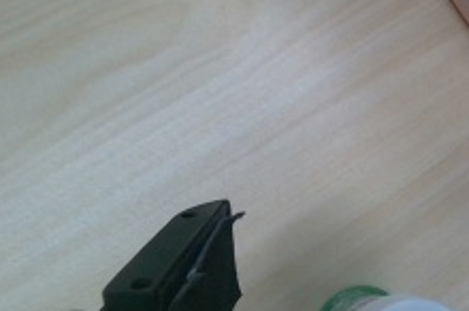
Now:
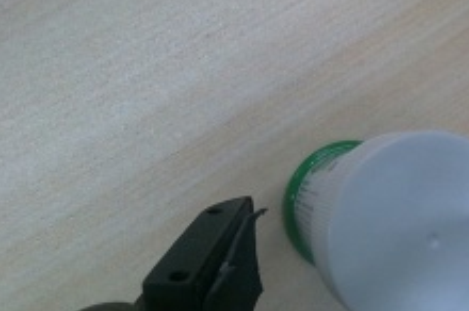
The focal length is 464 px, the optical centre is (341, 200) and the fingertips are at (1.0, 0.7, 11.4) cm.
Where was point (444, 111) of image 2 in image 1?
[429, 260]
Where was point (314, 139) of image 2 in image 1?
[335, 285]
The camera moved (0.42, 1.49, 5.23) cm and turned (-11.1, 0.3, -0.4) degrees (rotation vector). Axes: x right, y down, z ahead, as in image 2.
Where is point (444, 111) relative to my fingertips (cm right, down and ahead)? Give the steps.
Match in image 1: (429, 260)
Lens distortion: small
With the camera's turn undone = (429, 260) rotated by (11.1, -0.3, 0.4) degrees = (426, 170)
Disparity in y = 170 - 111 = 59 px
Pixels from centre = 170 - 200 = -30 px
Depth = (focal length × move down - pixels from centre × move ahead) / disparity = (464 × 1.49 - (-30) × 5.23) / 59 = (691.36 - (-156.9)) / 59 = 848.26 / 59 = 14.4 cm
Right of the camera = (x - centre x) × depth / focal length = (444 - 341) × 14.4 / 464 = 3.2 cm
Down from the camera = (y - centre y) × depth / focal length = (111 - 200) × 14.4 / 464 = -2.8 cm
From the fingertips = (right, down, depth) - fingertips = (3.2, -2.8, 14.4) - (1.0, 0.7, 11.4) = (2.2, -3.5, 3.0) cm
Would the fingertips close on that exact spot? no
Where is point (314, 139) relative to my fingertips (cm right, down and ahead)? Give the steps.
Match in image 1: (335, 285)
Lens distortion: small
With the camera's turn undone = (335, 285) rotated by (11.1, -0.3, 0.4) degrees = (332, 194)
Disparity in y = 194 - 139 = 55 px
Pixels from centre = 194 - 200 = -6 px
Depth = (focal length × move down - pixels from centre × move ahead) / disparity = (464 × 1.49 - (-6) × 5.23) / 55 = (691.36 - (-31.38)) / 55 = 722.74 / 55 = 13.1 cm
Right of the camera = (x - centre x) × depth / focal length = (314 - 341) × 13.1 / 464 = -0.8 cm
Down from the camera = (y - centre y) × depth / focal length = (139 - 200) × 13.1 / 464 = -1.7 cm
From the fingertips = (right, down, depth) - fingertips = (-0.8, -1.7, 13.1) - (1.0, 0.7, 11.4) = (-1.8, -2.4, 1.7) cm
Would the fingertips close on that exact spot? no
